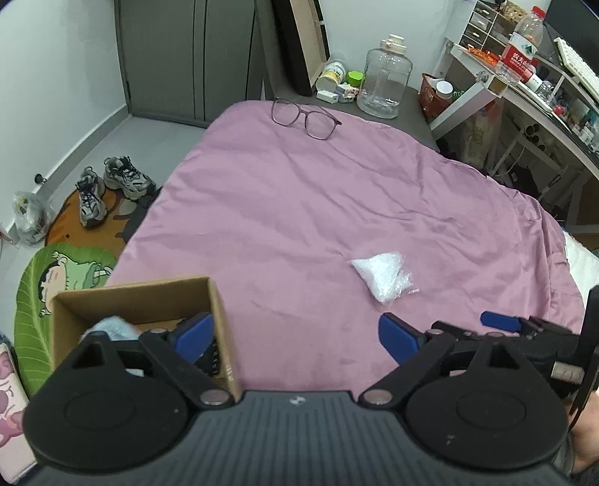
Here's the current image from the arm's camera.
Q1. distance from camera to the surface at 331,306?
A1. 32.1 centimetres

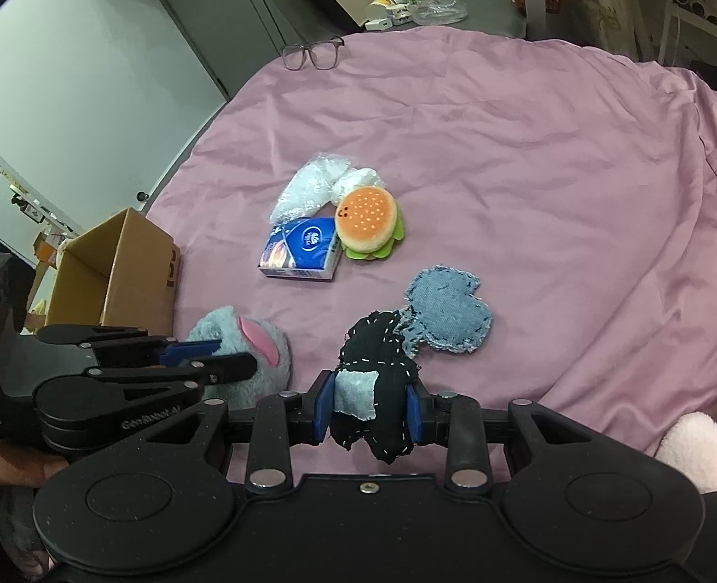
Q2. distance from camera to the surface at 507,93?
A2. 32.0 centimetres

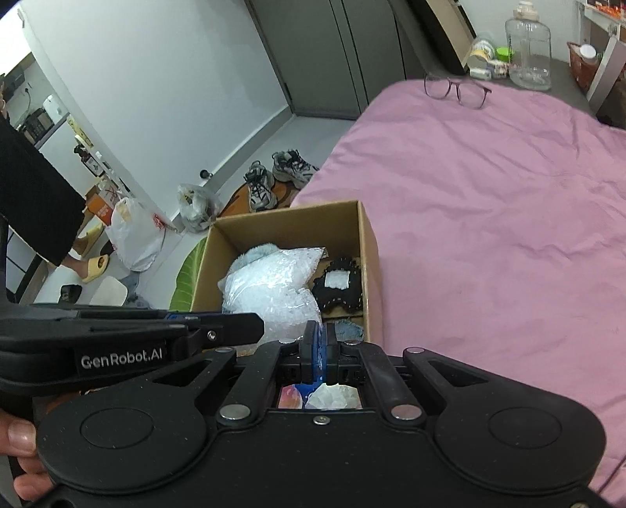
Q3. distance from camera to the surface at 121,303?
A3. 107.2 centimetres

